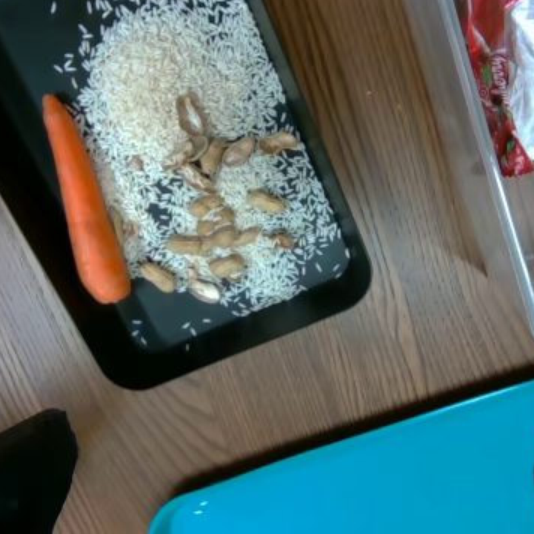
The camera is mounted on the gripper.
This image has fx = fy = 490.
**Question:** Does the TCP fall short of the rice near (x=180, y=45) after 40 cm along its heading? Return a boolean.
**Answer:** False

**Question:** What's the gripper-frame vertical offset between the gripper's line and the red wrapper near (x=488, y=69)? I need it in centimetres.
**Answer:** 5.1 cm up.

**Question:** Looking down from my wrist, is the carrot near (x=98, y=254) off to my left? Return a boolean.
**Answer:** True

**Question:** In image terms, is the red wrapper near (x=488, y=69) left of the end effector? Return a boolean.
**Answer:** False

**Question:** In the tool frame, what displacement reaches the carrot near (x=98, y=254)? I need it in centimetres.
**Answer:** 13.3 cm left, 5.7 cm down, 20.9 cm forward.

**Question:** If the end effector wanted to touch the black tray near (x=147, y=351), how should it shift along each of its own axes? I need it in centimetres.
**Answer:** 11.6 cm left, 13.8 cm down, 21.7 cm forward.

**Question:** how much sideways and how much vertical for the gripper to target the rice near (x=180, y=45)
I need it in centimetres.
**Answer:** 7.8 cm left, 6.3 cm up.

